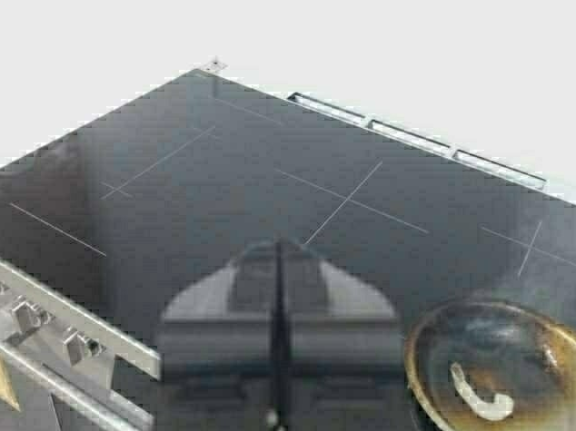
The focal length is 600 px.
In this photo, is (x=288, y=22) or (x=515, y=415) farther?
(x=288, y=22)

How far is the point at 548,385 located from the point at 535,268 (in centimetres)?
16.7

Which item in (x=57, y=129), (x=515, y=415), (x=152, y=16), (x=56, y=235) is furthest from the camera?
(x=152, y=16)

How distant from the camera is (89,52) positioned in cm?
103.5

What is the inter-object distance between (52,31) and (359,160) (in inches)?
21.03

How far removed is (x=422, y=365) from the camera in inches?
21.88

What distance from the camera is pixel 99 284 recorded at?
0.624m

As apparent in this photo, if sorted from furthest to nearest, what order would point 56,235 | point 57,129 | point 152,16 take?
point 152,16 → point 57,129 → point 56,235

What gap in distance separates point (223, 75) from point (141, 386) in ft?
1.844

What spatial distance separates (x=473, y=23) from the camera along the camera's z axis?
79.0cm

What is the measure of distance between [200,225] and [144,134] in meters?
0.208

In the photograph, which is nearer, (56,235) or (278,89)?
(56,235)

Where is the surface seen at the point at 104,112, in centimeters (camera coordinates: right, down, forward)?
(-26.4, -14.7, 87.3)

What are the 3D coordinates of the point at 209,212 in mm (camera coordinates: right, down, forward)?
(-94, -3, 724)

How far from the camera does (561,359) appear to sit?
584 mm

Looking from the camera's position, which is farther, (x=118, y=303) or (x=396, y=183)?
(x=396, y=183)

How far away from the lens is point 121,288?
2.035ft

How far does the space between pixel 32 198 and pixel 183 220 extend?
18.3cm

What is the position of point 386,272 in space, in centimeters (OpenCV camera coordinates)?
(11.0, 6.4, 67.2)

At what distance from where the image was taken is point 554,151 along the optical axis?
831 millimetres

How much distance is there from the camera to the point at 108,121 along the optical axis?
85.9 cm

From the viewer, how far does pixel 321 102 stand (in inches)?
37.72

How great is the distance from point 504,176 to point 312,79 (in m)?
0.326
